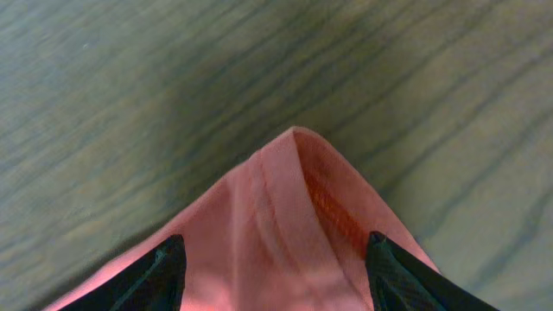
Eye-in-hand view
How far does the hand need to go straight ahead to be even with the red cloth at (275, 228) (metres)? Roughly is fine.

0.01 m

